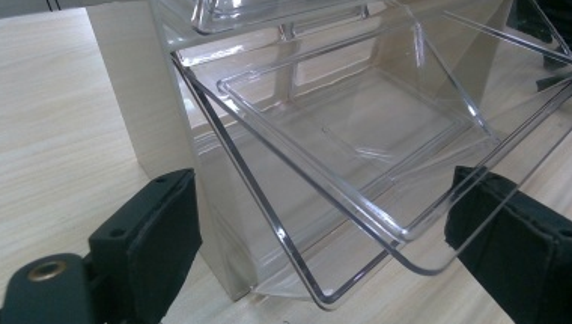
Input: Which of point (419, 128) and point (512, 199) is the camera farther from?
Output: Point (419, 128)
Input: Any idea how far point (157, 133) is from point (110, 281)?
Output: ~8.7cm
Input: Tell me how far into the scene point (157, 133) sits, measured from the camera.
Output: ~14.2cm
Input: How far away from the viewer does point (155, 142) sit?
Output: ~15.7cm
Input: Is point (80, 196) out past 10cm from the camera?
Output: Yes
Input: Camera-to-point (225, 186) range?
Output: ~13.6cm
